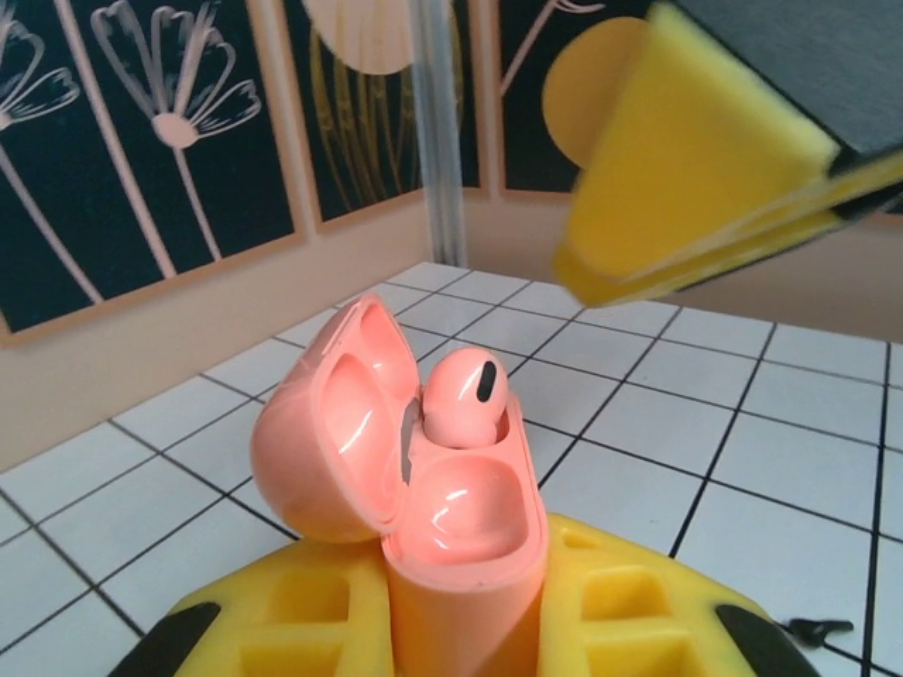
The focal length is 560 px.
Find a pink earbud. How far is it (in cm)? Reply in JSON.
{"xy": [466, 391], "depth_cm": 9.7}
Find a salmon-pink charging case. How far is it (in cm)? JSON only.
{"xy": [462, 528], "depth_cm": 7.6}
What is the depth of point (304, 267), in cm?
69.9
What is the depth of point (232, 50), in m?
0.566
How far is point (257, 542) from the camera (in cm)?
38.4
